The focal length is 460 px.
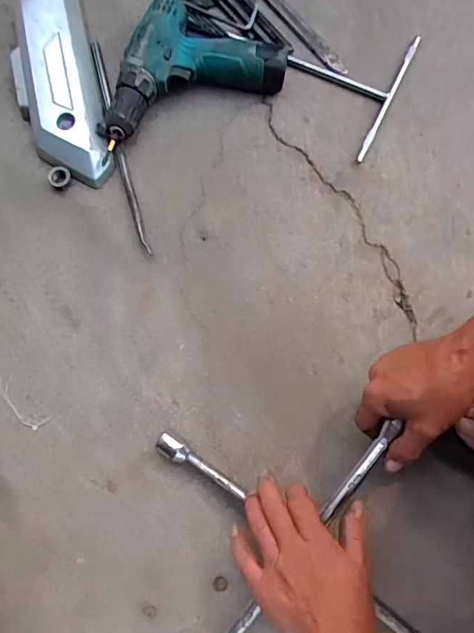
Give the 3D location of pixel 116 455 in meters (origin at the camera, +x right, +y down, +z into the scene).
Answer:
(-0.132, 0.153, 0.490)

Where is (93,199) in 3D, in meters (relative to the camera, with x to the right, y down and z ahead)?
(-0.173, -0.138, 0.554)

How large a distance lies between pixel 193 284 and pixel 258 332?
0.094m

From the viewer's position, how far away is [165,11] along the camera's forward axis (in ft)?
1.824

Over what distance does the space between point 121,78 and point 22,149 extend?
14.8cm

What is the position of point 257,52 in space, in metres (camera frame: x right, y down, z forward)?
(0.021, -0.304, 0.564)

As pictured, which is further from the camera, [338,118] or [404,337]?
[338,118]

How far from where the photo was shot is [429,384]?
15.47 inches

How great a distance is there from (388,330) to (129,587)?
39.9 centimetres

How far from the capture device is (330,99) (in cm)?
59.9

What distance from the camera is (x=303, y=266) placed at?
0.556 meters

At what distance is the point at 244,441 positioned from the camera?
507 mm

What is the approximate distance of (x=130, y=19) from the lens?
619 mm

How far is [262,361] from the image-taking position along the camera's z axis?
1.737 ft

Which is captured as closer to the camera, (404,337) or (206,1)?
(404,337)

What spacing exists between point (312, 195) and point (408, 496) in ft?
1.179

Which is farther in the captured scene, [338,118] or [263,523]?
[338,118]

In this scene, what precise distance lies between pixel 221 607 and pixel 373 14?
71.7 centimetres

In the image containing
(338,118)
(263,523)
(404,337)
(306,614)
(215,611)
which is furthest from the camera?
(338,118)

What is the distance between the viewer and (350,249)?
568 millimetres

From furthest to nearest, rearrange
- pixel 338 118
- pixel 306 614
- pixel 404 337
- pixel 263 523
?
pixel 338 118
pixel 404 337
pixel 263 523
pixel 306 614

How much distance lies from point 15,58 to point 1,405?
41.9 cm

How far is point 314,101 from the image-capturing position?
596 millimetres
